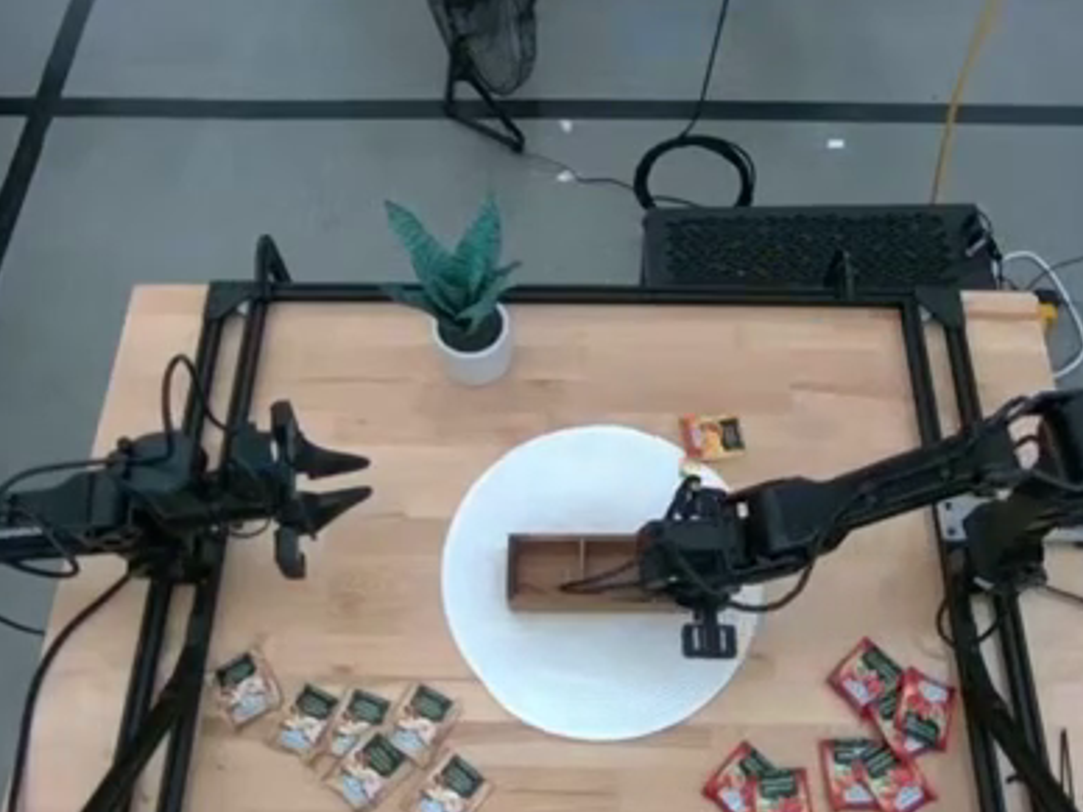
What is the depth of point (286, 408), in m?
0.907
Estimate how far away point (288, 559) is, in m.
0.827
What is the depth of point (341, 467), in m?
0.917
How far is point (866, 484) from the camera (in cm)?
73.0
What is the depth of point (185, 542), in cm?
92.5
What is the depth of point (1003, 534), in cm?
87.2
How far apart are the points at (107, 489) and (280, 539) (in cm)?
17.9
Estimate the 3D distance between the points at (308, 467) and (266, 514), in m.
0.066
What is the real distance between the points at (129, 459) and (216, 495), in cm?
9.2
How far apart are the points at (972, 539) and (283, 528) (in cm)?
69.5
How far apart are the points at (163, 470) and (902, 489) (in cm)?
63.0
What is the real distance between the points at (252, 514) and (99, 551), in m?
0.195
